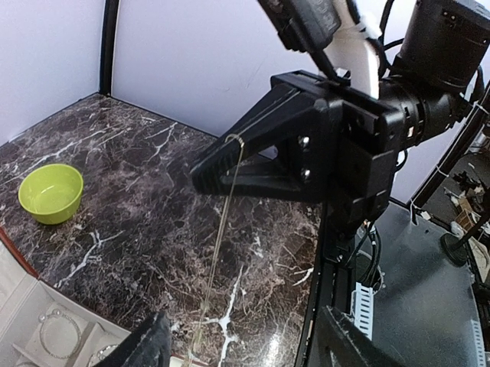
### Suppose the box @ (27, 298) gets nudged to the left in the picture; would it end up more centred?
no

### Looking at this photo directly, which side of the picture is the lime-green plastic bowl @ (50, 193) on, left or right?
left

